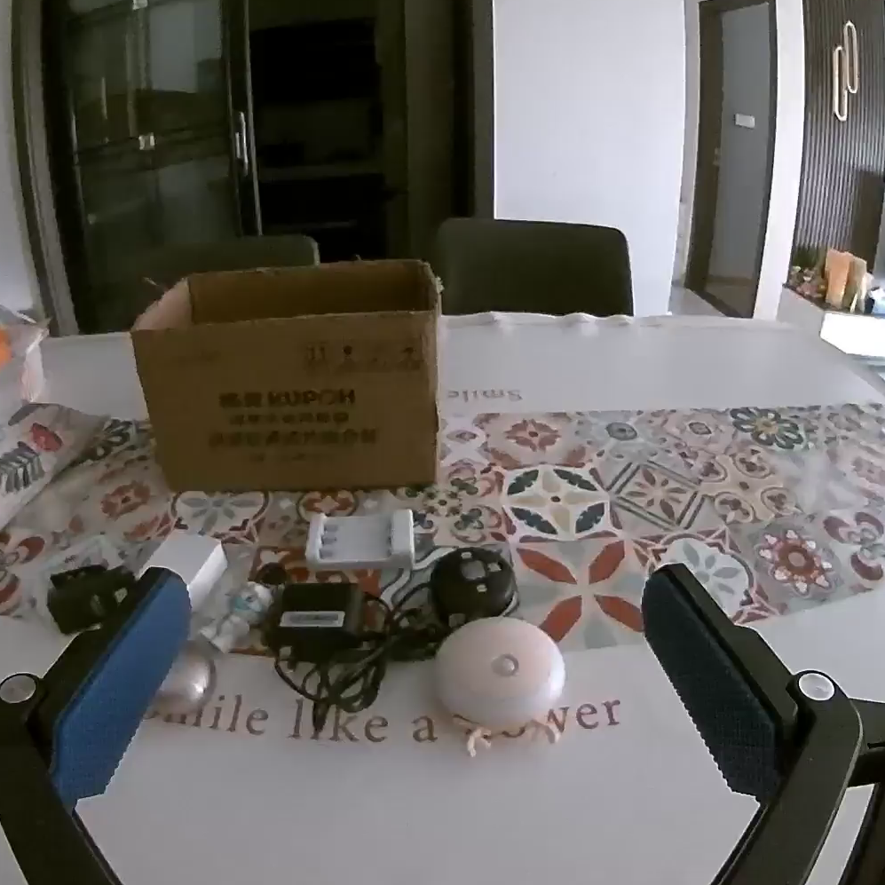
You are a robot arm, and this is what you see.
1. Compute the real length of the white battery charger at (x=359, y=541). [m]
I'd say 0.074 m.
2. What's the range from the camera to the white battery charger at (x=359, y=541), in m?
It's roughly 0.376 m from the lens.
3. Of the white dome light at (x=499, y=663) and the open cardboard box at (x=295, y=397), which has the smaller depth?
That's the white dome light.
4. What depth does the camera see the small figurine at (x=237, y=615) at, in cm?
Looks like 30.3 cm.
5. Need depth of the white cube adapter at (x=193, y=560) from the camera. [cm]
The depth is 33.7 cm.
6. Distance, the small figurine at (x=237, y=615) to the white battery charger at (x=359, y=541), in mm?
About 105 mm apart.
